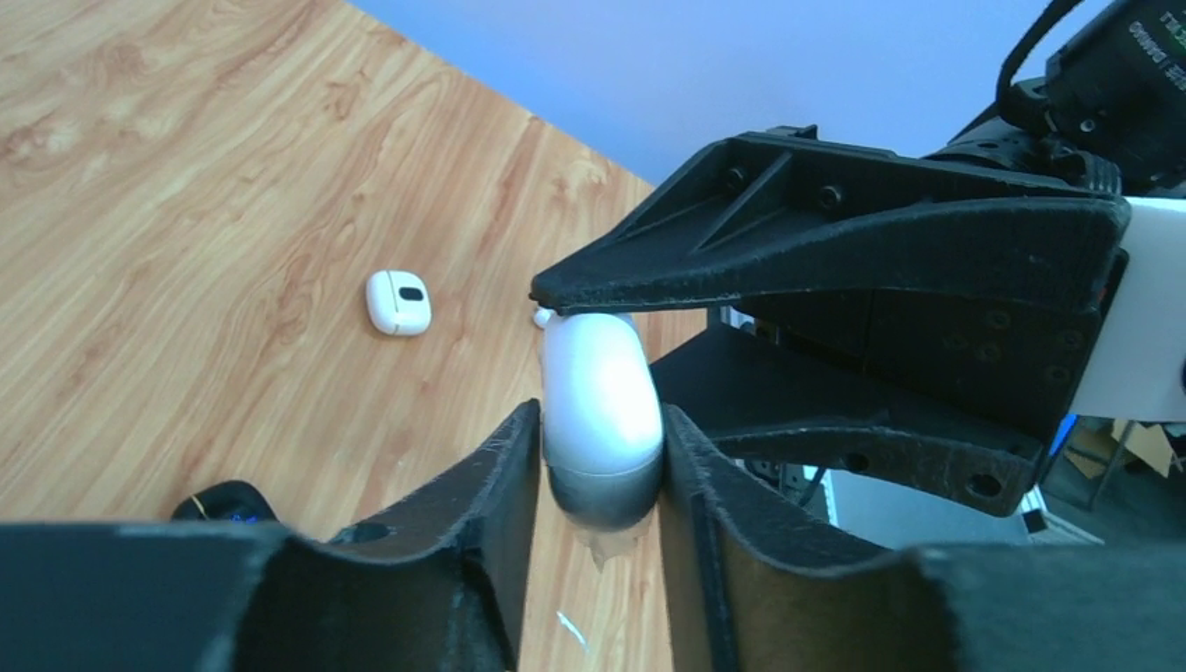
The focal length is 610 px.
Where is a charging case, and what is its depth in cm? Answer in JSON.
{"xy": [399, 304], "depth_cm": 44.7}
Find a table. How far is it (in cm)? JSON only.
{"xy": [168, 168], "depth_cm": 43.2}
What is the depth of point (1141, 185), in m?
0.178
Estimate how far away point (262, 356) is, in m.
0.396
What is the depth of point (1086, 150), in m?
0.180
